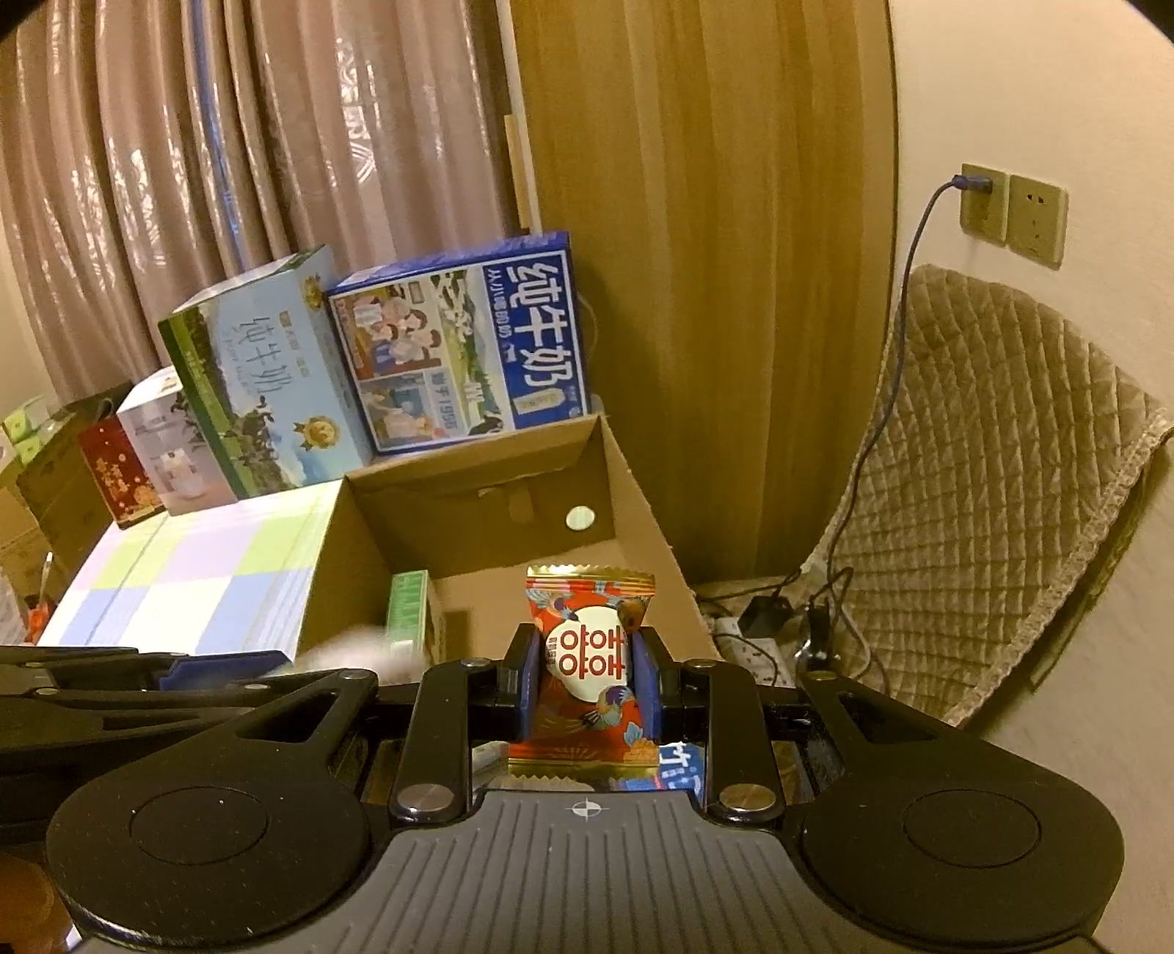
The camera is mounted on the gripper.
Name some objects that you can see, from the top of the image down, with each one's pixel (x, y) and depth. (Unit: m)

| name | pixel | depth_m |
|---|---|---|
| beige curtain | [720, 174] | 0.574 |
| wall socket | [984, 216] | 0.446 |
| blue milk carton box | [442, 349] | 0.589 |
| blue milk carton box | [257, 359] | 0.527 |
| cardboard box | [156, 419] | 0.542 |
| beige quilted cushion | [1012, 447] | 0.442 |
| cardboard box | [475, 515] | 0.449 |
| green small box | [414, 616] | 0.375 |
| black power adapter | [765, 616] | 0.721 |

